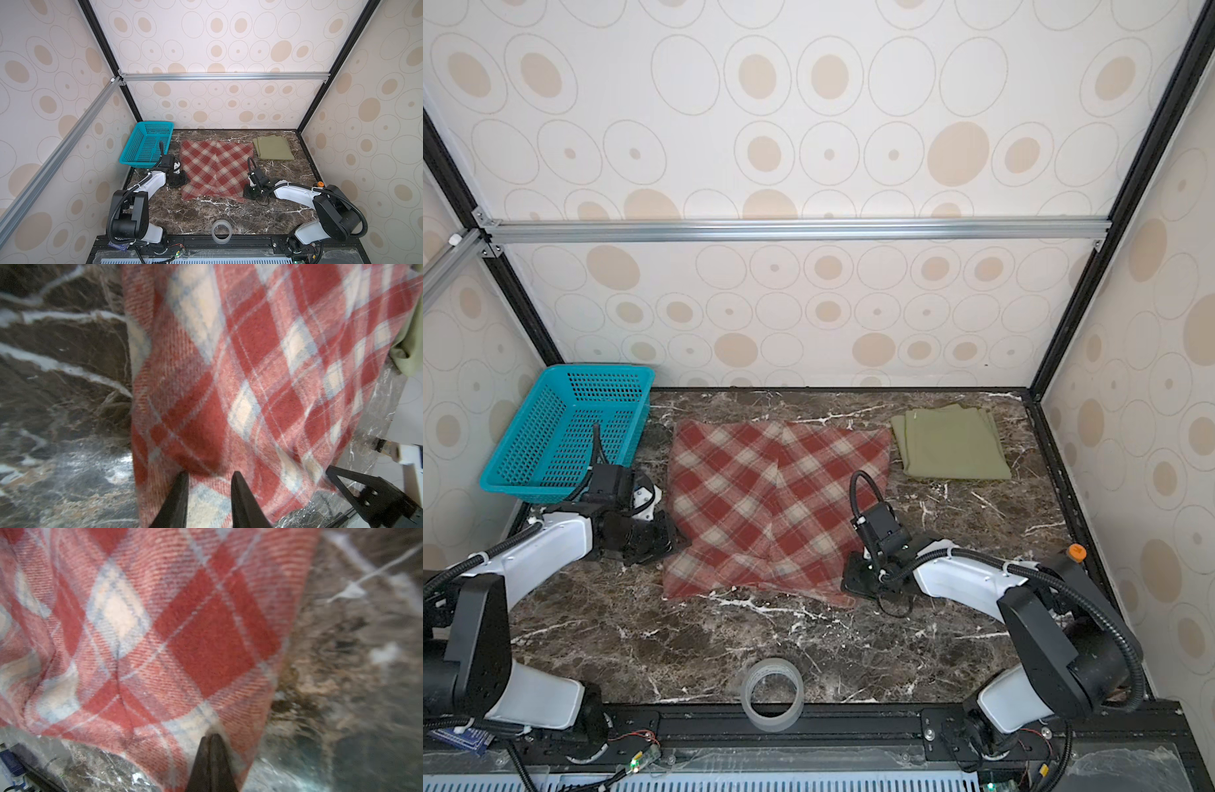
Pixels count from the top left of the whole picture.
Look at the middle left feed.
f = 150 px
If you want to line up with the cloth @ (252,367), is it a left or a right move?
Right
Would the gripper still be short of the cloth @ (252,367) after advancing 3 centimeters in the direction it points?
Yes
